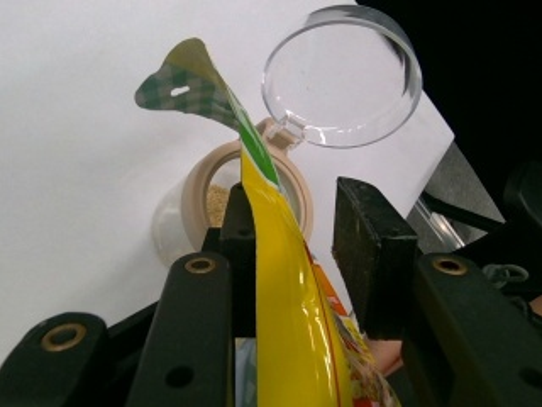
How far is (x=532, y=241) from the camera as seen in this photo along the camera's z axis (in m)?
0.376

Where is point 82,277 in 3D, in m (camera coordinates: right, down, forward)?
(-0.125, 0.049, 0.240)

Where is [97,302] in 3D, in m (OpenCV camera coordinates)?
(-0.115, 0.066, 0.241)

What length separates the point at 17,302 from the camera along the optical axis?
219 millimetres

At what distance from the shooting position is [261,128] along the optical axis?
242mm

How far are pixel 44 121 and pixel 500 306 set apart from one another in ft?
0.913

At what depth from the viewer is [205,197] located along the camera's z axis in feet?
0.652

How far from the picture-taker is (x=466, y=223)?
4.551 ft

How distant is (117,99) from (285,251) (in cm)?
24.3

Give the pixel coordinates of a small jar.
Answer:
(219, 204)

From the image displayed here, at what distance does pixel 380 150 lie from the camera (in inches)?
16.17

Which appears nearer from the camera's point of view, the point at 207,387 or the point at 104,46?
the point at 207,387

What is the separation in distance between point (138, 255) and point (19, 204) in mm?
81

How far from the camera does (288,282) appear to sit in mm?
81

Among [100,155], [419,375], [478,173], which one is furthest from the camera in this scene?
[478,173]

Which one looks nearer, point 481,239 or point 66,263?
point 66,263

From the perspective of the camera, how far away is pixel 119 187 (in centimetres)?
26.4
